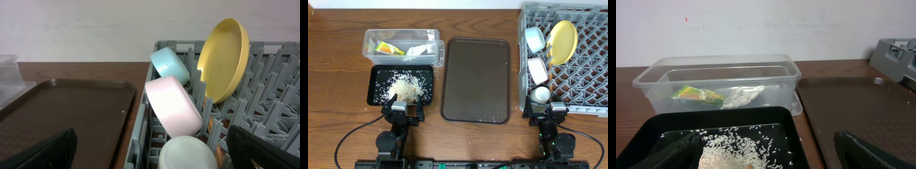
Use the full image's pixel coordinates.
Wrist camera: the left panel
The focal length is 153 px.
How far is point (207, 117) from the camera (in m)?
0.266
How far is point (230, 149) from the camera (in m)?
0.092
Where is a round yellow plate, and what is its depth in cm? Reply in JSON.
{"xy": [224, 58], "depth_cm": 32.9}
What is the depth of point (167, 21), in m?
0.539
